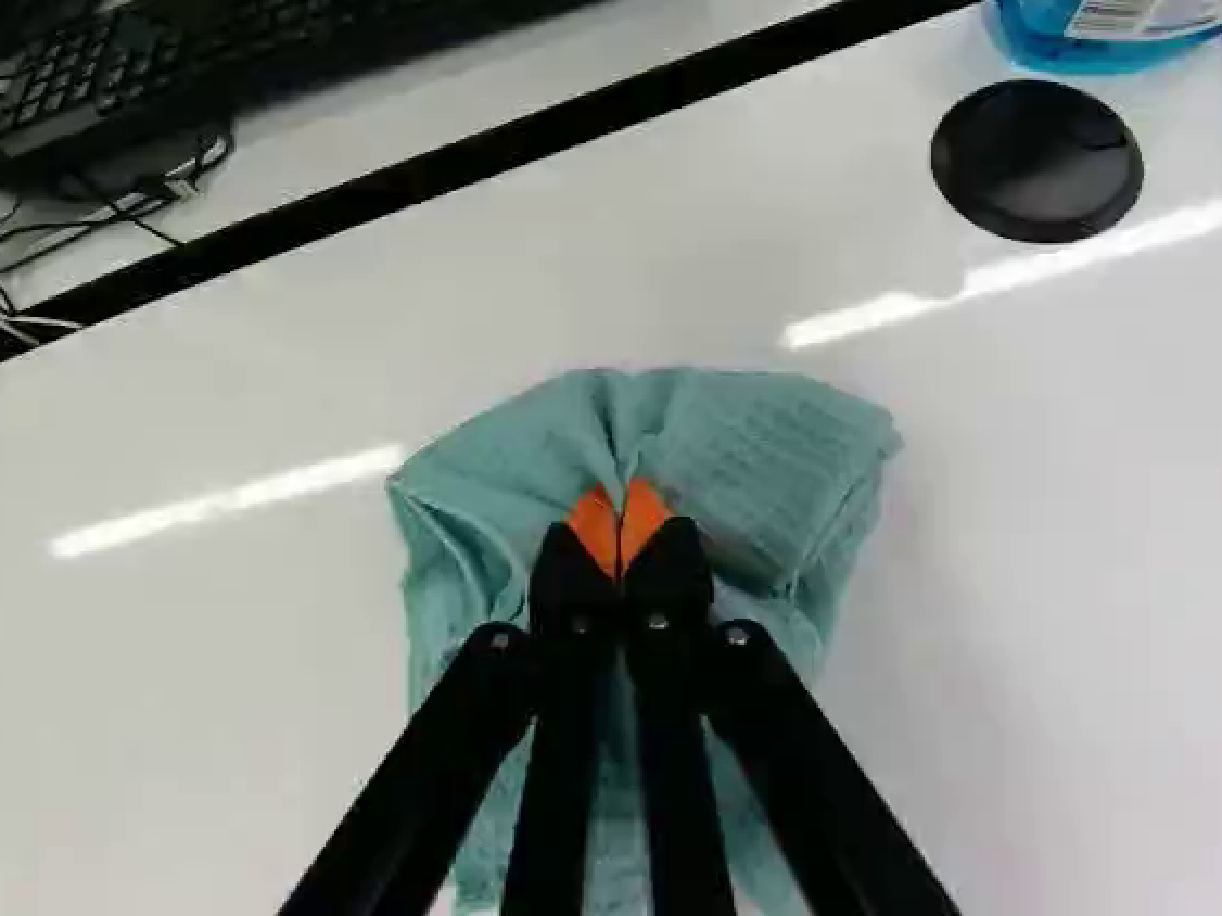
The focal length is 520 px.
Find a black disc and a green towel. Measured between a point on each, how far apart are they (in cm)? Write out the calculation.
Black disc: at (1036, 157), depth ~ 23.7 cm
Green towel: at (771, 459), depth ~ 17.9 cm
Offset in the image plane ~ 19.5 cm
Depth offset = 23.7 - 17.9 = 5.8 cm
Distance = sqrt(offset in the image plane**2 + depth offset**2) = sqrt(19.5**2 + 5.8**2) = 20.3 cm
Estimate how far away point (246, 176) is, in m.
0.307
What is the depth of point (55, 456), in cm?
28.4
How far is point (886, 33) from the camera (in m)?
0.285
